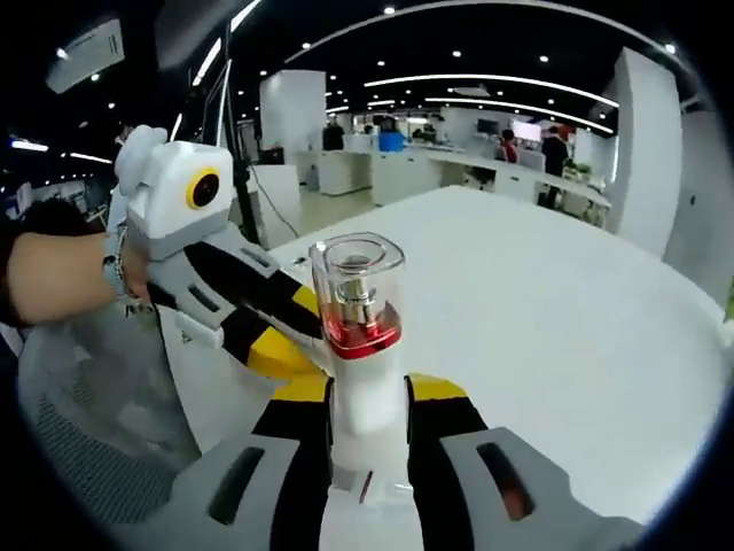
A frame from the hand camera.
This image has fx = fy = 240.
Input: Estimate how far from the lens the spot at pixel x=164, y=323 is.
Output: 0.29m
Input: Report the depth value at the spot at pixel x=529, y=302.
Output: 0.31m
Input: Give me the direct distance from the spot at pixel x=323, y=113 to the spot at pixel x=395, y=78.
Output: 1.95m
